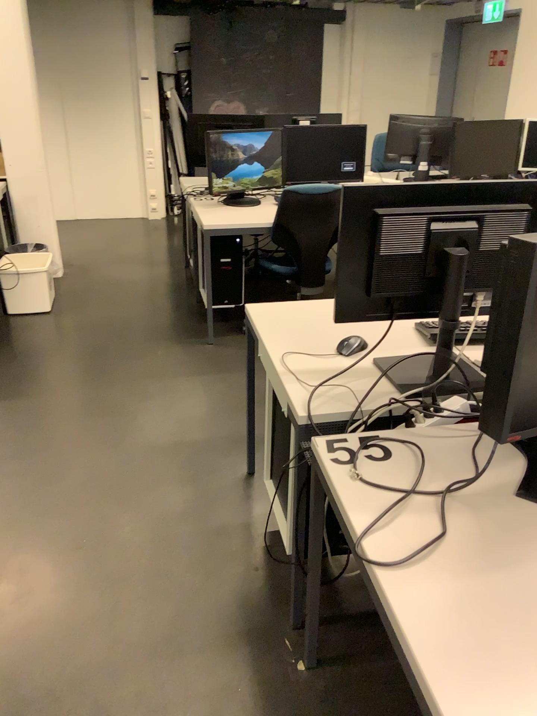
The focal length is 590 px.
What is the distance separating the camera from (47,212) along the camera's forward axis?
15.0 feet

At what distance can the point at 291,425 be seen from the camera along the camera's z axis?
1.50 metres

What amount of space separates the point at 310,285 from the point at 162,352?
94 cm

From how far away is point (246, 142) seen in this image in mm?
3707

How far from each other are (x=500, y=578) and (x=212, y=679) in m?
0.96

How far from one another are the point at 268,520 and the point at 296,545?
62cm

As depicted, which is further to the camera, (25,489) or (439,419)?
(25,489)

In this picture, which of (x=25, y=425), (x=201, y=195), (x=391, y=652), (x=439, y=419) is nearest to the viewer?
(x=439, y=419)

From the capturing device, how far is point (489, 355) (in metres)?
1.03

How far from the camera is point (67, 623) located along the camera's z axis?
5.74 ft

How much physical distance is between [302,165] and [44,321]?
1.97 meters

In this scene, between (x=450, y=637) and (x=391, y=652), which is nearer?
(x=450, y=637)

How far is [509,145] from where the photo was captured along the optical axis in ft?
13.2

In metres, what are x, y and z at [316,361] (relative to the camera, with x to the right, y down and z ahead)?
(0.14, 0.03, 1.71)

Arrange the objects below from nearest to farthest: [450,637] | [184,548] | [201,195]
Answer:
[450,637] → [184,548] → [201,195]

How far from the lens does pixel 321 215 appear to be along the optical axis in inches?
126

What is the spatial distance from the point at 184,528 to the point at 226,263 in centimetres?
193

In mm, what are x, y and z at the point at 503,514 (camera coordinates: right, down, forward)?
(444, 309, 1118)

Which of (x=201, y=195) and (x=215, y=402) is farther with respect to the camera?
(x=201, y=195)

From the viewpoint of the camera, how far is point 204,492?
2316 millimetres

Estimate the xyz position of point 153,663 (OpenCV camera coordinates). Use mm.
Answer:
(-312, 859, 1635)

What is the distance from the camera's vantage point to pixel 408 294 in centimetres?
152

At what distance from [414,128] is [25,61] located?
2896 millimetres
